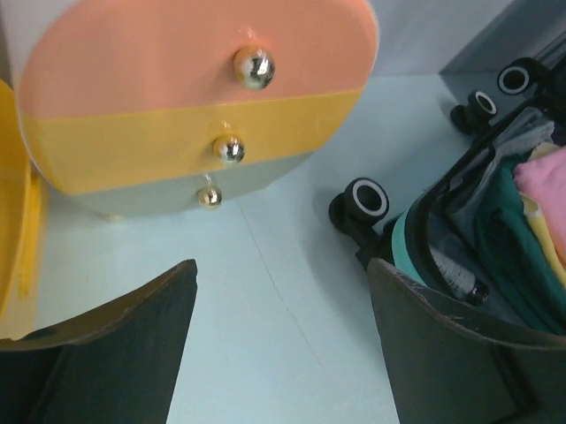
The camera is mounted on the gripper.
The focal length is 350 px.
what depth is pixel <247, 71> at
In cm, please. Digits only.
18
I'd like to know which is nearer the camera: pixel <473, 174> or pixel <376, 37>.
pixel <376, 37>
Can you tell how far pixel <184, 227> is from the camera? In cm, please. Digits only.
35
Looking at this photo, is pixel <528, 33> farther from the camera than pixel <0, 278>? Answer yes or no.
Yes
